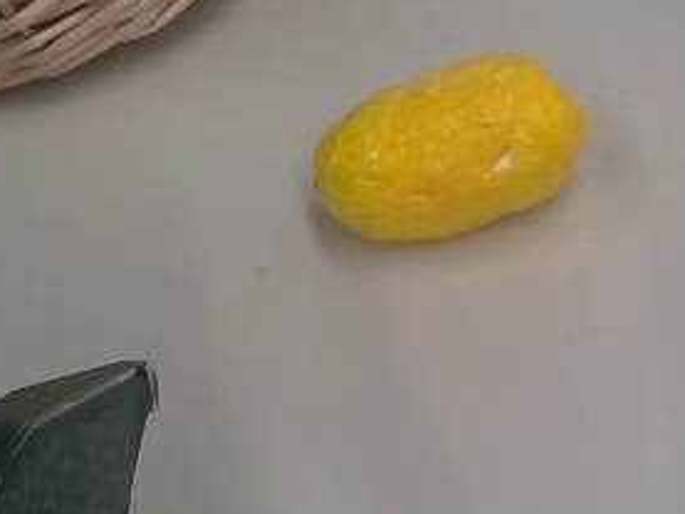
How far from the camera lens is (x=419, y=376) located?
0.255 metres

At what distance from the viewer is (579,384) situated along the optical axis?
24.5 centimetres

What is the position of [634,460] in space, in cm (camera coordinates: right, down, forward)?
(7.0, 4.9, 22.8)

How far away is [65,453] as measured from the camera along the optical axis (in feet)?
0.263

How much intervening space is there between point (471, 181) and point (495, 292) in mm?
34

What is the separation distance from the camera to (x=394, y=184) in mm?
248

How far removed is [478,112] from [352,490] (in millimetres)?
100

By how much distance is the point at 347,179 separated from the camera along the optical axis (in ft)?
0.826

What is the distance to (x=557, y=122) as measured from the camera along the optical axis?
252 millimetres

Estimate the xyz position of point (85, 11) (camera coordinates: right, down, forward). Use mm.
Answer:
(-78, -75, 310)

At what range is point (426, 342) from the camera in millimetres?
261

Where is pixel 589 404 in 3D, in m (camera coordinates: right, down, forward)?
(0.062, 0.037, 0.241)

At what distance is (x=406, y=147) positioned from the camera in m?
0.249

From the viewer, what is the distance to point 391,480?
23.7cm
